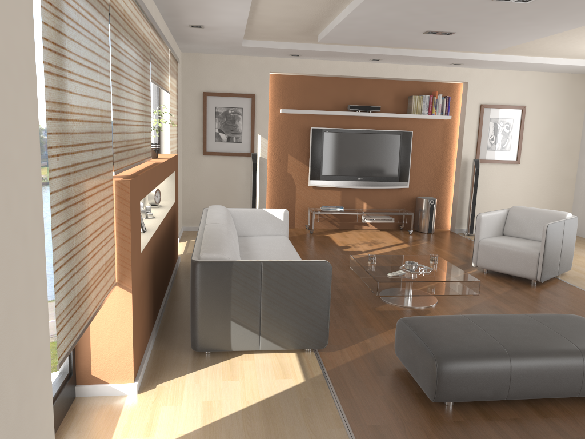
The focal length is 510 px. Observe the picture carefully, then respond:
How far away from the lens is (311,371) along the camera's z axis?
10.5ft

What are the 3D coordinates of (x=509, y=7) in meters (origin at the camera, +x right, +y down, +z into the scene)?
(1.72, -1.68, 4.03)

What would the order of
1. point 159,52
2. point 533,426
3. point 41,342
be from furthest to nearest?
point 159,52, point 533,426, point 41,342

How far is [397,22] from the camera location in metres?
4.70

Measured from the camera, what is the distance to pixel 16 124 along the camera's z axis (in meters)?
1.44

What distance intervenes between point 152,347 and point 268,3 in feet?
10.0

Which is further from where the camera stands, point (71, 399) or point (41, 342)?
point (71, 399)

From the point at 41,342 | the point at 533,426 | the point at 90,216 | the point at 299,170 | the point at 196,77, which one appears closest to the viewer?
the point at 41,342

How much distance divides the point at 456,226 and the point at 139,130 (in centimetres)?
587

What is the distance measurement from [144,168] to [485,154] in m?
6.00

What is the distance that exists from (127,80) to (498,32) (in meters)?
3.76

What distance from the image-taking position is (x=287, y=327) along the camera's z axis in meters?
3.34

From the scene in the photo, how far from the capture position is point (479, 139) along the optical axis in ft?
25.5

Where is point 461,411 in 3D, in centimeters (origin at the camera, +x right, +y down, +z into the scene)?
(93, 105, 278)

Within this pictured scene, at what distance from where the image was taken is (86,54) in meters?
2.10

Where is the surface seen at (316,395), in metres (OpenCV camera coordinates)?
(0.14, 1.01, 2.90)

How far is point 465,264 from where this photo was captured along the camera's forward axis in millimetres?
6020

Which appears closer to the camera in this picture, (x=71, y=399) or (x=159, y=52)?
(x=71, y=399)

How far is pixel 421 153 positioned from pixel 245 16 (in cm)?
421

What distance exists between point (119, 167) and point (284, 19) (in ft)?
9.94

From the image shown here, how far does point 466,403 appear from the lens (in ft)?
9.42

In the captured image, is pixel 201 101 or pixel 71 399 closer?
pixel 71 399

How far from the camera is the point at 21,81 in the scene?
1.48 m
